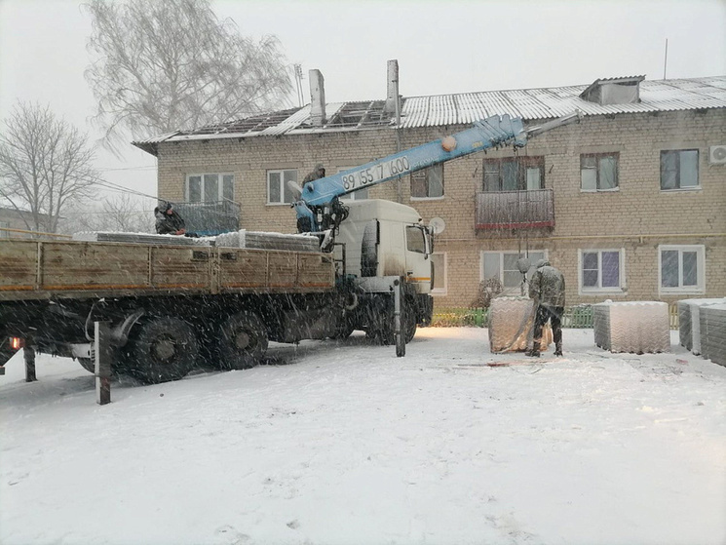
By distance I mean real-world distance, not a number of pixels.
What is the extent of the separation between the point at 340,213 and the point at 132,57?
19.1 meters

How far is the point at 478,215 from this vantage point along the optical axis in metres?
17.5

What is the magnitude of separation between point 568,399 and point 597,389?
658 millimetres

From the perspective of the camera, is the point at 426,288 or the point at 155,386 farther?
the point at 426,288

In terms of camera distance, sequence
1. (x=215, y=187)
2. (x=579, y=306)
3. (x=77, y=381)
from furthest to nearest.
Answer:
(x=215, y=187)
(x=579, y=306)
(x=77, y=381)

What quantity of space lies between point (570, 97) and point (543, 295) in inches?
570

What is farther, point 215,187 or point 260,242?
point 215,187

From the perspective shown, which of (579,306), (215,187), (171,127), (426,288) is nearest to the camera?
(426,288)

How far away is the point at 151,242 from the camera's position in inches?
279

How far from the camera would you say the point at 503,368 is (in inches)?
297

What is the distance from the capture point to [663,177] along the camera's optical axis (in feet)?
56.7

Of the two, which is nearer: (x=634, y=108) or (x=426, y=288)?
(x=426, y=288)

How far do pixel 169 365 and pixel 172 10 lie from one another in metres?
21.9

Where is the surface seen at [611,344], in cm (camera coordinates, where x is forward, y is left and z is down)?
(911, -451, 131)

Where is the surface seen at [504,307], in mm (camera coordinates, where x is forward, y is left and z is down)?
(9049, -2546, 632)

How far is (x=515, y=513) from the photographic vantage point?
3.01 meters

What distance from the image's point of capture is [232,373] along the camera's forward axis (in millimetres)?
7639

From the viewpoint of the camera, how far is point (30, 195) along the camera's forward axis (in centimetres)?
2213

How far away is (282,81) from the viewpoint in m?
26.2

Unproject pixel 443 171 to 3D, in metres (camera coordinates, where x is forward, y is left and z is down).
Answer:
(18.16, -2.92, -3.67)

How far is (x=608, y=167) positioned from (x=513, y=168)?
3234mm

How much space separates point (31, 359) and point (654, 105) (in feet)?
62.8

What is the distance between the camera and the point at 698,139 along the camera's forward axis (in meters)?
16.7
